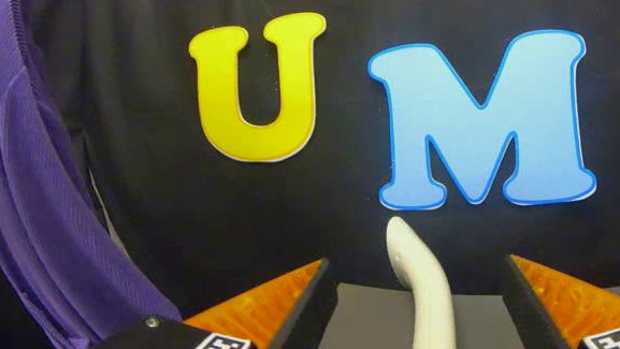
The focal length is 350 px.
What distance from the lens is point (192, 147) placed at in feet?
2.29

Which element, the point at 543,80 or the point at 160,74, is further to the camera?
the point at 160,74

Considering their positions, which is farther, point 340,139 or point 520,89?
point 340,139

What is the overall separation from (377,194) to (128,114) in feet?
1.98

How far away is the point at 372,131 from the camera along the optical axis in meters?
0.56

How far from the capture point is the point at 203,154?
693 mm

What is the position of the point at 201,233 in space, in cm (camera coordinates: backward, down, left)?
(-73.5, 15.1, 24.1)

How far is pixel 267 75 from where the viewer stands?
2.010 feet

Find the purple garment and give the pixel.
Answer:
[24, 164]

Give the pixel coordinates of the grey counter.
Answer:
(364, 346)

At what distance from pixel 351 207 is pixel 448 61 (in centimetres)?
32.1

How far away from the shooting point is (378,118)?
0.55 meters

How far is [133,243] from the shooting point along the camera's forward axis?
2.653 feet

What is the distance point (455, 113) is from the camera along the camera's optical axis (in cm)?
49.2

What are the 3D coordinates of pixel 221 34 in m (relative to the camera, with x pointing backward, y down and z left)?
(-0.626, -0.295, 0.188)

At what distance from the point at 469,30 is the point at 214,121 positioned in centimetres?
49.4

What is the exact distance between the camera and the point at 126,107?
0.75 meters

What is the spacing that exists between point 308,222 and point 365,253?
0.12 metres

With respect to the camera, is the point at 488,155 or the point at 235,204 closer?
the point at 488,155

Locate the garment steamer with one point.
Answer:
[422, 314]
